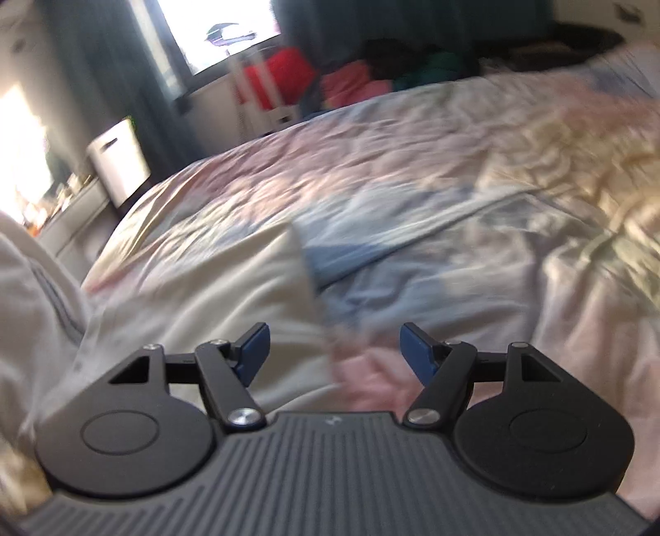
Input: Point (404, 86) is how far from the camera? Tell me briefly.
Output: Roughly 1.16 metres from the viewpoint.
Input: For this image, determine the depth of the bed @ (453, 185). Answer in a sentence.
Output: That's 0.36 metres.
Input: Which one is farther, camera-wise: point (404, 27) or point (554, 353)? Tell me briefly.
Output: Probably point (404, 27).
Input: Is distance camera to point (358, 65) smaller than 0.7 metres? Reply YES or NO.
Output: NO
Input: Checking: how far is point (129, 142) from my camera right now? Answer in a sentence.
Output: It's roughly 1.28 metres from the lens.
